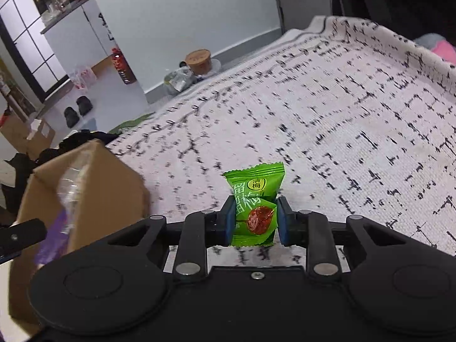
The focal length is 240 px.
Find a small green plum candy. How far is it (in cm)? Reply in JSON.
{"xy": [255, 205], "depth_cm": 13.2}
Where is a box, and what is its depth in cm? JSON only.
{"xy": [84, 189], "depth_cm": 14.9}
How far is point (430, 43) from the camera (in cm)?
23.1
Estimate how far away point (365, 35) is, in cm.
30.1
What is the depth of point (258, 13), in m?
1.224
